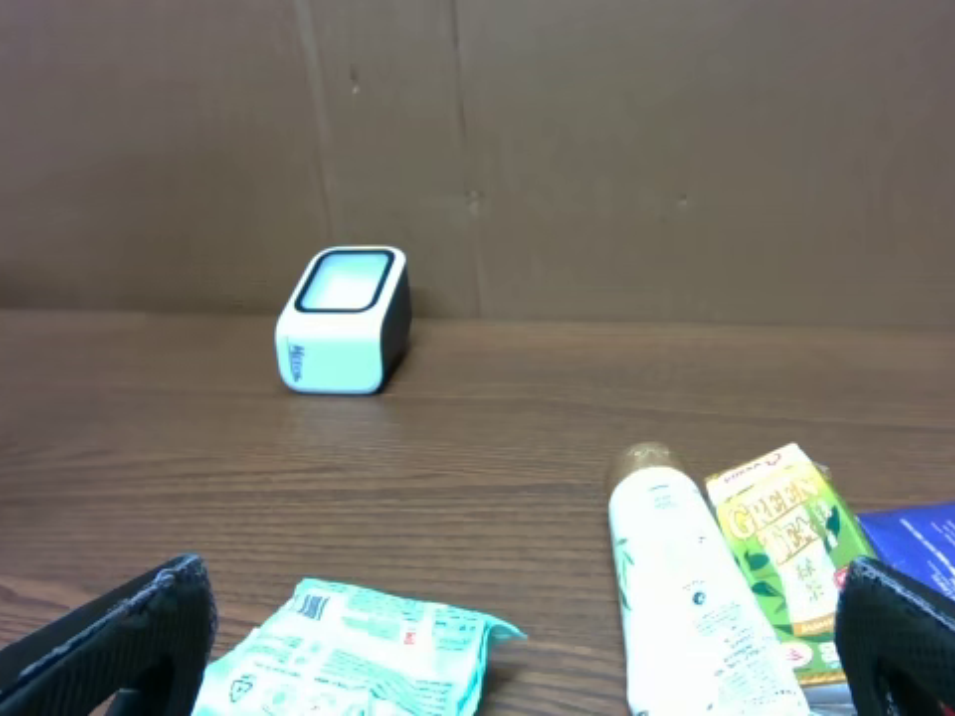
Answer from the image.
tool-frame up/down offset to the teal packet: 158 millimetres down
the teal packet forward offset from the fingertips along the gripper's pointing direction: 123 millimetres
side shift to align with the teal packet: 67 millimetres left
